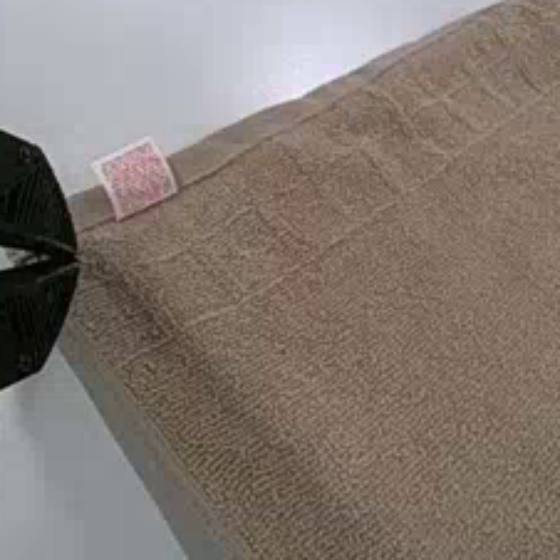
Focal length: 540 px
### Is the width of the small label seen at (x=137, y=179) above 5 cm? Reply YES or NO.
NO

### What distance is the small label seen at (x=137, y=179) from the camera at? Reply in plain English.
Looking through the camera, the small label seen at (x=137, y=179) is about 227 mm away.

